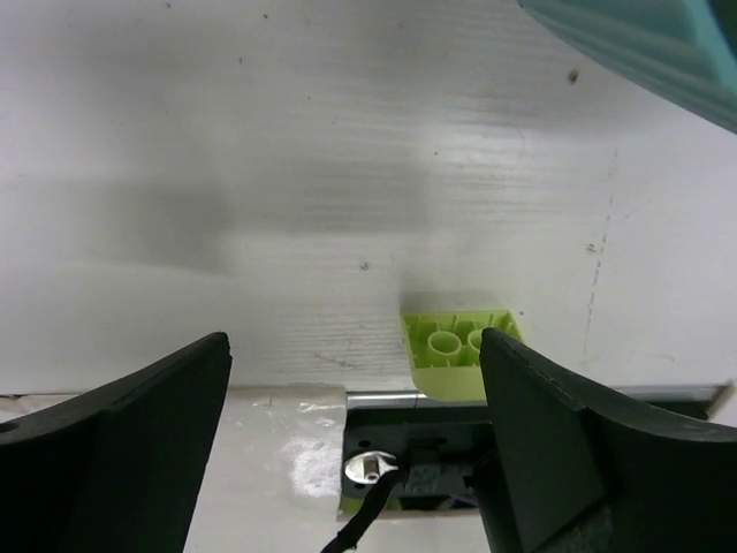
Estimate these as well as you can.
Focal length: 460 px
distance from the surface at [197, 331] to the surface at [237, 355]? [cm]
2.1 centimeters

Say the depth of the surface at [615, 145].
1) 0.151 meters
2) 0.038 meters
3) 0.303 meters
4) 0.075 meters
1

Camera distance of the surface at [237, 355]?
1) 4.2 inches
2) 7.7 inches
2

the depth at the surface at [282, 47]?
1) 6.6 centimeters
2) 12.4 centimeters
2

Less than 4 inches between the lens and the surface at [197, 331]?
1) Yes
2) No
2

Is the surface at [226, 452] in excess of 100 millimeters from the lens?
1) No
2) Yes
2

